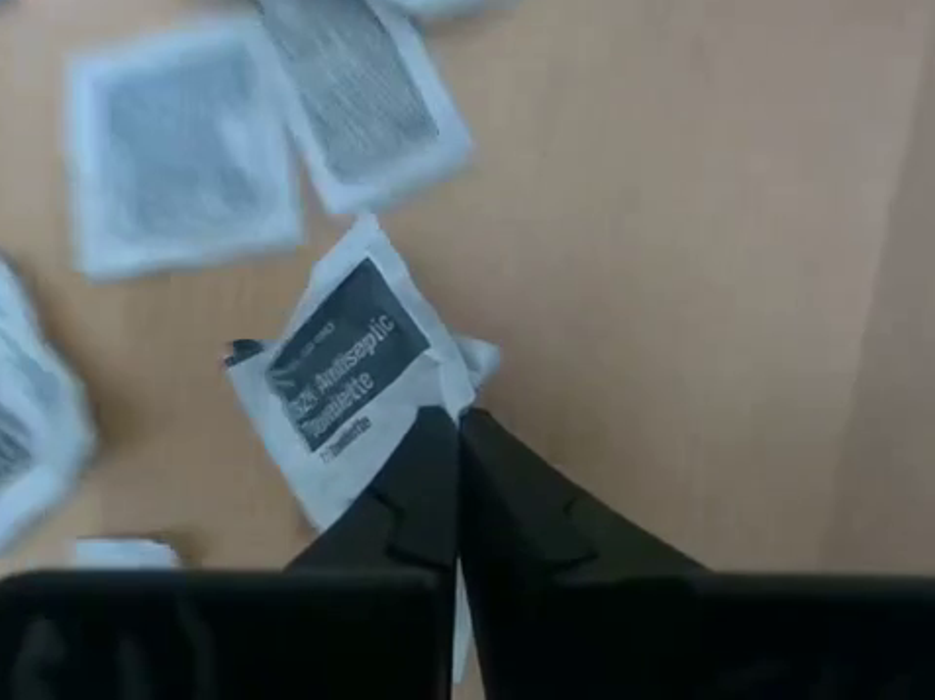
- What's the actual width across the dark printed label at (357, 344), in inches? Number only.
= 0.8
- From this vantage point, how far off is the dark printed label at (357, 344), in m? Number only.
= 0.122
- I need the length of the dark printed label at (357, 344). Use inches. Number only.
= 1.2
